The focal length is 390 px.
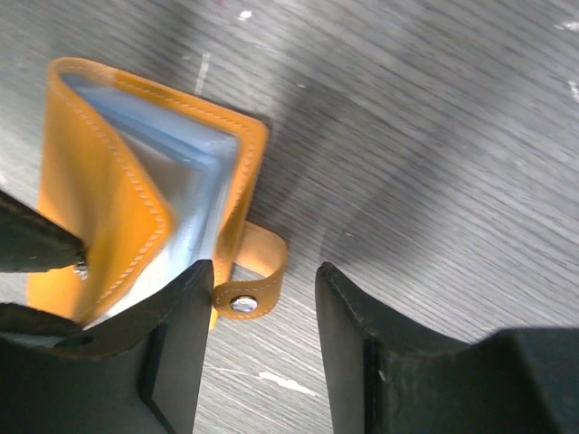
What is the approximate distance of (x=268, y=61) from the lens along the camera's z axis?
0.122 m

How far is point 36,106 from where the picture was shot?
5.84 inches

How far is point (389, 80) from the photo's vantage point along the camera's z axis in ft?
0.386

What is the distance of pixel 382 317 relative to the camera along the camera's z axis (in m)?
0.090

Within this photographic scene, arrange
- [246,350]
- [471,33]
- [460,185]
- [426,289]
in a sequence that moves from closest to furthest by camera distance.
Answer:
[471,33] → [460,185] → [426,289] → [246,350]

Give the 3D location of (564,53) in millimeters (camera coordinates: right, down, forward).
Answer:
(72, -43, 106)

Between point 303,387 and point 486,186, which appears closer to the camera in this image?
point 486,186

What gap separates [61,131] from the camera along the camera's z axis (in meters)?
0.129

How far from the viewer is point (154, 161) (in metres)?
0.123

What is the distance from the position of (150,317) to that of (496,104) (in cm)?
11.0

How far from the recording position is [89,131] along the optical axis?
4.72 inches

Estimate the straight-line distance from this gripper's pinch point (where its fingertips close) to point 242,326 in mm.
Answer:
49

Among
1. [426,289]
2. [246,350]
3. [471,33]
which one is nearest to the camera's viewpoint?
[471,33]

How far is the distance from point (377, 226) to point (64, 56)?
0.419ft

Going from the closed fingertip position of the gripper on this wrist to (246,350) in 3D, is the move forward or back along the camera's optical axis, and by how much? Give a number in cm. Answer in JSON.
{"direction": "forward", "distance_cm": 4.2}

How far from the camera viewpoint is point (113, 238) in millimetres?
119

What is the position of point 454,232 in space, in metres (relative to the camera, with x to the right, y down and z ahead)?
(0.057, 0.006, 0.137)

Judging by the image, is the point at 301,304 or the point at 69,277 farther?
the point at 301,304

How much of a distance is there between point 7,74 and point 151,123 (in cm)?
6.9

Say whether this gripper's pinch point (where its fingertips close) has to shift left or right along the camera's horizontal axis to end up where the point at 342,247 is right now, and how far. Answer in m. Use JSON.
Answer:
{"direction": "right", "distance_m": 0.031}

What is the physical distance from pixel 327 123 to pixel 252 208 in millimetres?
44

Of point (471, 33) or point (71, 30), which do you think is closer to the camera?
point (471, 33)

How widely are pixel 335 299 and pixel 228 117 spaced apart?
69 millimetres

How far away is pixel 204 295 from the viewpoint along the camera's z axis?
128 millimetres

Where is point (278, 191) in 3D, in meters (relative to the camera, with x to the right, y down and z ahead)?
(-0.004, -0.009, 0.144)

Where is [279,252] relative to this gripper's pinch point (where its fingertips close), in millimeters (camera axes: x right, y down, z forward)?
(6, -6, 7)

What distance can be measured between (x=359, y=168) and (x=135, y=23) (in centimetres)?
8.8
